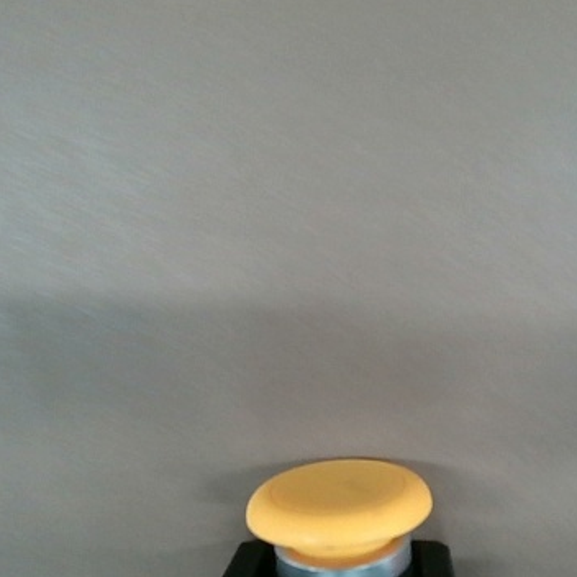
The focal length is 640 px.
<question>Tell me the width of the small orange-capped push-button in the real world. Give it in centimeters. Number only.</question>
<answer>4</answer>
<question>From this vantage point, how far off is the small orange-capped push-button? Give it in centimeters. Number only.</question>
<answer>12</answer>
